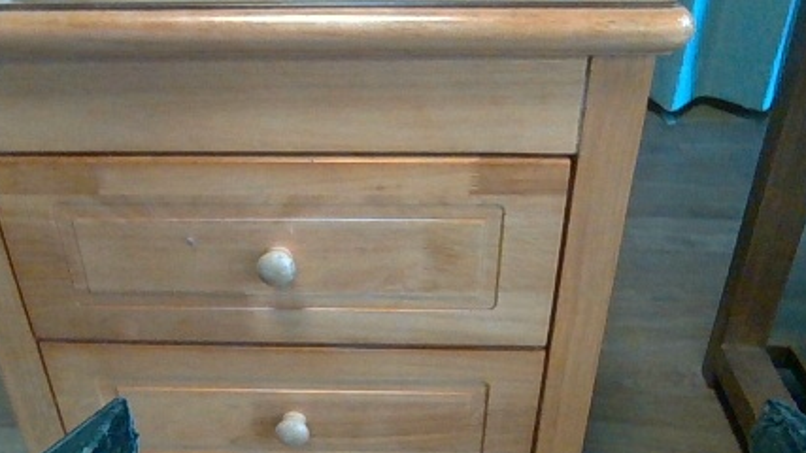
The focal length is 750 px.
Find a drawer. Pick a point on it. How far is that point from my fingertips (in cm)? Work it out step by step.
Where the fingertips would meet: at (426, 417), depth ≈ 10.0 cm
Drawer: at (406, 250), depth ≈ 49.4 cm
Forward = object depth − fingertip depth = 49.4 − 10.0 = 39.4 cm
Right of the fingertips ≈ 1.8 cm
Down from the fingertips ≈ -2.2 cm
Straight-line distance = √(forward² + right² + down²) = √(39.4² + 1.8² + (-2.2)²) = 39.5 cm
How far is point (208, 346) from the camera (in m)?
0.545
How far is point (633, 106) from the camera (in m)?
0.439
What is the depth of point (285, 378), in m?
0.559
